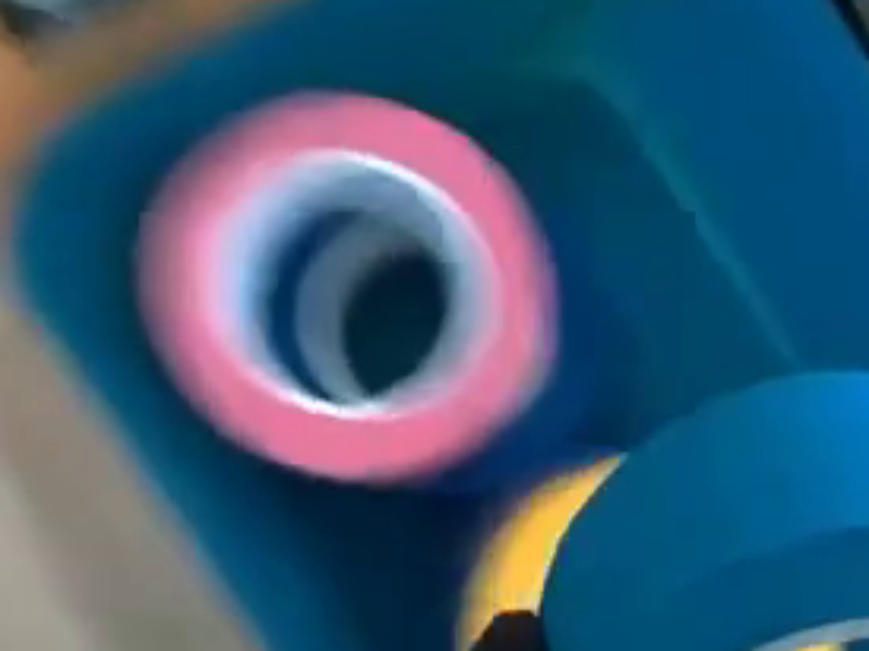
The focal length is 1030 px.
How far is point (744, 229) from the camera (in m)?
0.224
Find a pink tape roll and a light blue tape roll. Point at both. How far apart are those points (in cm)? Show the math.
Pink tape roll: pixel (320, 156), depth ≈ 16.5 cm
Light blue tape roll: pixel (854, 507), depth ≈ 7.4 cm
Offset across the image ≈ 7.7 cm
Depth offset = 16.5 - 7.4 = 9.1 cm
Straight-line distance = √(offset across the image² + depth offset²) = √(7.7² + 9.1²) = 11.9 cm
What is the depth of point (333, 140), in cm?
16.6
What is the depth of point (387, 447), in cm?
16.6
